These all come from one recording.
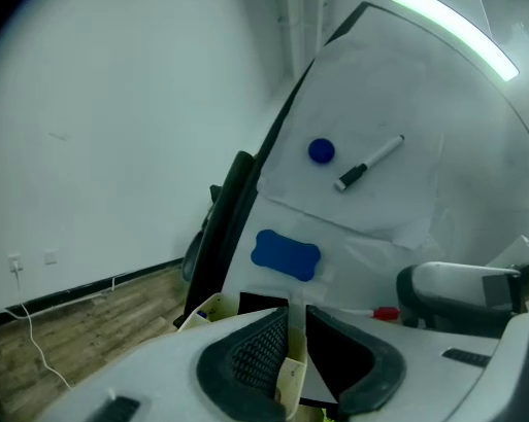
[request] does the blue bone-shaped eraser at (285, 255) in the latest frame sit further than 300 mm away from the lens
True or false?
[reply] False
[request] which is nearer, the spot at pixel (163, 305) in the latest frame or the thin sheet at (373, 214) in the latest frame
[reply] The thin sheet at (373, 214) in the latest frame
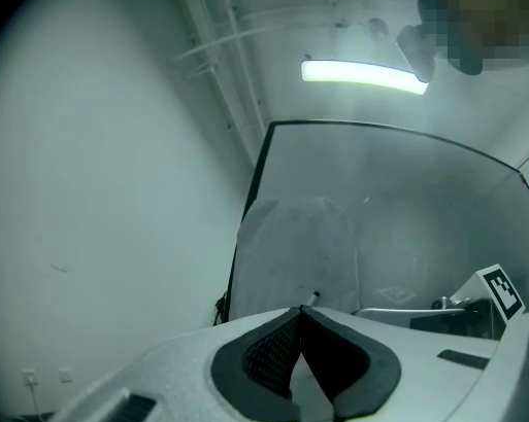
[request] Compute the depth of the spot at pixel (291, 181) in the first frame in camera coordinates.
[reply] 168 mm
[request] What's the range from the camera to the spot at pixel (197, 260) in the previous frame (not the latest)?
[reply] 178 mm
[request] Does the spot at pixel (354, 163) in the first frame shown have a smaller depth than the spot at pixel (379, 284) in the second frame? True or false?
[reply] True
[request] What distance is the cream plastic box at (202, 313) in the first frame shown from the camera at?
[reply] 142 mm
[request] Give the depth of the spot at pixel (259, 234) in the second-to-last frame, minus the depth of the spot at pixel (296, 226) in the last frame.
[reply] -100 mm
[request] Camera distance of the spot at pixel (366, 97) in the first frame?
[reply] 157 mm
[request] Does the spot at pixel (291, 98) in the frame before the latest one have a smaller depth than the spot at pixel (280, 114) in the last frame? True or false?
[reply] True
